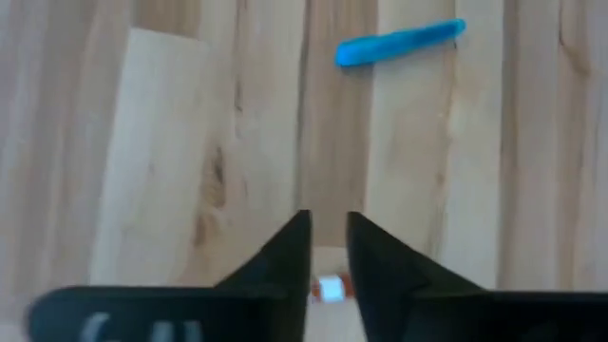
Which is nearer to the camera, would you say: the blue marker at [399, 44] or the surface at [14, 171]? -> surface at [14, 171]
